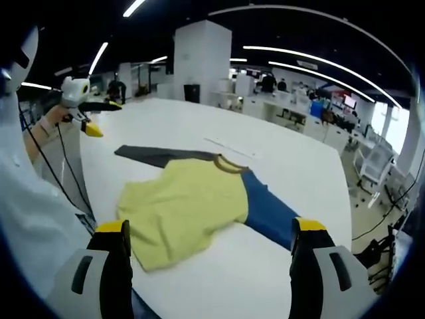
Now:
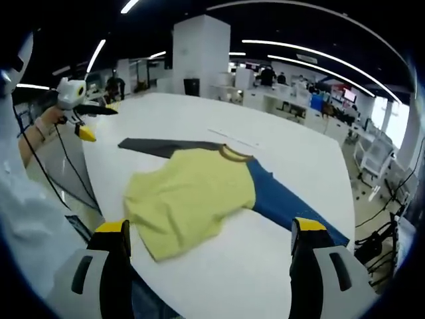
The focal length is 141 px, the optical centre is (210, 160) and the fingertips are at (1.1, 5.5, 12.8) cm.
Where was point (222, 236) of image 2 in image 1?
[213, 249]
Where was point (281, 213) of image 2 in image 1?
[273, 227]
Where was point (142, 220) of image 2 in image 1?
[134, 231]
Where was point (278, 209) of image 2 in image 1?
[271, 222]
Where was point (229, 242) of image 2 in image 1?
[219, 256]
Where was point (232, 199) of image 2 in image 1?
[226, 211]
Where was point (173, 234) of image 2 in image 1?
[163, 246]
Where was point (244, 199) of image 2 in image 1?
[238, 212]
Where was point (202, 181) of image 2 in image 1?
[196, 193]
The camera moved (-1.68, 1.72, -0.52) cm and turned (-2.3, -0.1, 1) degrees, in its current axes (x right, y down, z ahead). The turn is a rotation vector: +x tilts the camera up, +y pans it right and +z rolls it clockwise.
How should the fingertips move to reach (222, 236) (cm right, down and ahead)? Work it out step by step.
Match in image 1: (213, 249)
Lens distortion: too large to triangulate
Depth ≈ 26.4 cm
Right of the camera ≈ 2.6 cm
Down from the camera ≈ 15.9 cm
From the fingertips = (right, down, depth) - fingertips = (2.6, 15.9, 26.4) - (1.1, 5.5, 12.8) = (1.5, 10.4, 13.6) cm
Between the fingers? no
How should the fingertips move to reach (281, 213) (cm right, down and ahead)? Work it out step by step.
Match in image 1: (273, 227)
Lens distortion: too large to triangulate
Depth ≈ 29.8 cm
Right of the camera ≈ 17.5 cm
Down from the camera ≈ 13.2 cm
From the fingertips = (right, down, depth) - fingertips = (17.5, 13.2, 29.8) - (1.1, 5.5, 12.8) = (16.4, 7.7, 17.0) cm
Between the fingers? no
